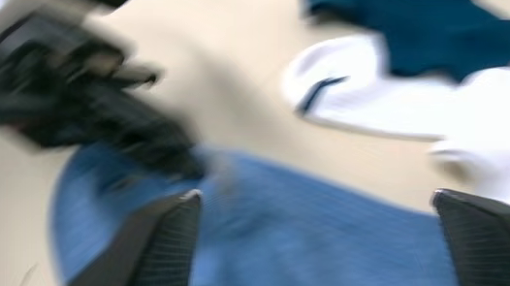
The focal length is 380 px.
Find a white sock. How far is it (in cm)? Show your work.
Position in the image: (337, 83)
Edge pixels: (288, 68), (450, 98)
Size in pixels = √((450 - 288)² + (98 - 68)²) = 165 px
Physical size ≈ 10.2 cm
Depth = focal length × physical size / size in pixels = 380 × 10.2 / 165 = 23.5 cm
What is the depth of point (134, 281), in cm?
6.2
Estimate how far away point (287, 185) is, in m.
0.198
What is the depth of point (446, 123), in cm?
20.5
